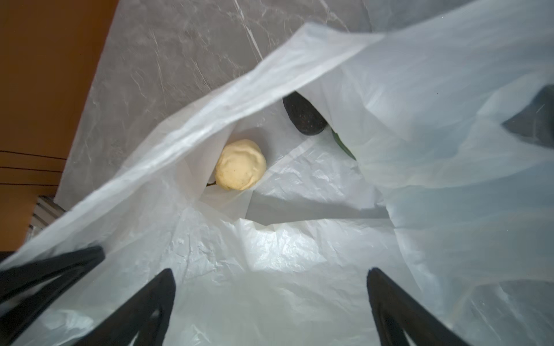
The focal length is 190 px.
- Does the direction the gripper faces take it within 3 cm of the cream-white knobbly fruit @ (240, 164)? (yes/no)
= No.
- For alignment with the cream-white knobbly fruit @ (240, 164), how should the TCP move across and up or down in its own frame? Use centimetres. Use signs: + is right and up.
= (-4.9, -3.6)
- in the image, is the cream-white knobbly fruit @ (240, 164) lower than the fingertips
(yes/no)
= No.
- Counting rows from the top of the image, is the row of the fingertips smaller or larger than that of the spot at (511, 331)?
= Smaller.
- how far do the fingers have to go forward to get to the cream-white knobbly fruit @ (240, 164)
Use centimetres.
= 20.1
